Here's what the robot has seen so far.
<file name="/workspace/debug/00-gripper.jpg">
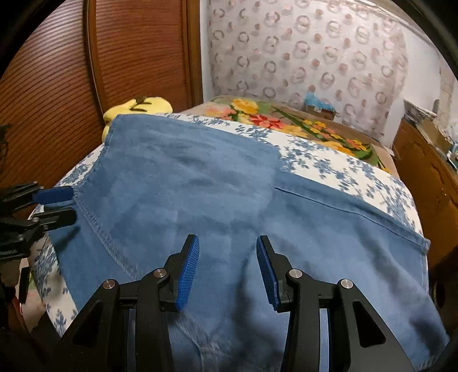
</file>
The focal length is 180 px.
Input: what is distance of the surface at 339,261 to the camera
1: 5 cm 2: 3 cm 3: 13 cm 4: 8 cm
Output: 3
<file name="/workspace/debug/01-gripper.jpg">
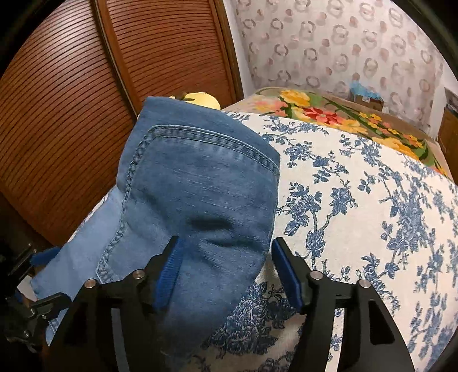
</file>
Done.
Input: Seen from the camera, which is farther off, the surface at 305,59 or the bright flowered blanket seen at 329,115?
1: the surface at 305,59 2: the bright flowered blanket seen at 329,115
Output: 1
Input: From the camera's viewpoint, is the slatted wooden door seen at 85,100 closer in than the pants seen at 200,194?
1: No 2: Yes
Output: 1
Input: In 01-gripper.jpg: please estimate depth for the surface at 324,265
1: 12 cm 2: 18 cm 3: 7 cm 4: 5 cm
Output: 1
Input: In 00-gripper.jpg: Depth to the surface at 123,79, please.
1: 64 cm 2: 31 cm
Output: 1
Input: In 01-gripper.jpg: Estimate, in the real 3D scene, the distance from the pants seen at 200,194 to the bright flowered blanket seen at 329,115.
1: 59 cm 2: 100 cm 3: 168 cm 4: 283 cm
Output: 2
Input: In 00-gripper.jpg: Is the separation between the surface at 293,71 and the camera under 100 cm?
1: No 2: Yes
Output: 1
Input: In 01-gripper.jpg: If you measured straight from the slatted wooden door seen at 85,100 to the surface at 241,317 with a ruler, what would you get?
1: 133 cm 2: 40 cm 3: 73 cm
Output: 3
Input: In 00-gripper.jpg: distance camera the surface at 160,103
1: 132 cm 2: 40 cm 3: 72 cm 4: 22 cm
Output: 3
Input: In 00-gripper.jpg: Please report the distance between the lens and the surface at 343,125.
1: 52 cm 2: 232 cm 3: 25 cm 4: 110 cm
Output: 4
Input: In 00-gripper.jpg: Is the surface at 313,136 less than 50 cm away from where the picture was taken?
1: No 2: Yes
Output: 1
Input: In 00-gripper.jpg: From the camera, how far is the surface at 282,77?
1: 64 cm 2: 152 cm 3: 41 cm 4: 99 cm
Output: 2
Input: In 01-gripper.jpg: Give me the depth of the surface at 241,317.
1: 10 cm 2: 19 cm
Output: 1
